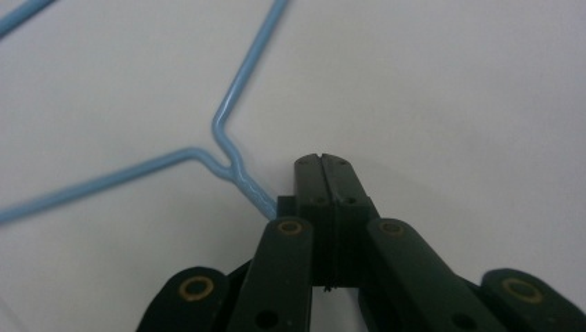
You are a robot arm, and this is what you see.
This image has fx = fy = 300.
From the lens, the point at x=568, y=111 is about 4.6 in away.
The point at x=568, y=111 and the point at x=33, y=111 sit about 8.3 in from each other.
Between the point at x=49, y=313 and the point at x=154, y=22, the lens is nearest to the point at x=49, y=313.
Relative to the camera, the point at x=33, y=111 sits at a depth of 4.7 in.
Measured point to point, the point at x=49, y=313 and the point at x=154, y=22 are 4.6 in apart.
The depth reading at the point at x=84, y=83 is 4.8 in.
